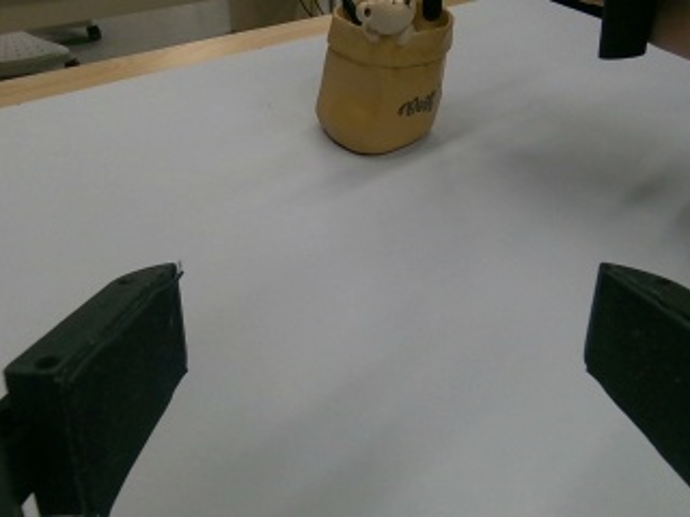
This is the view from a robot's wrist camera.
Q1. distance from camera to point (540,255)? Round it.
A1. about 25 centimeters

Q2. I want the depth gap: how far behind point (363,210) is point (158,136)? Round it.
A2. about 4 centimeters

Q3. Tell me how far into the scene point (335,395) sits, measured from the camera. Round it.
A3. about 19 centimeters

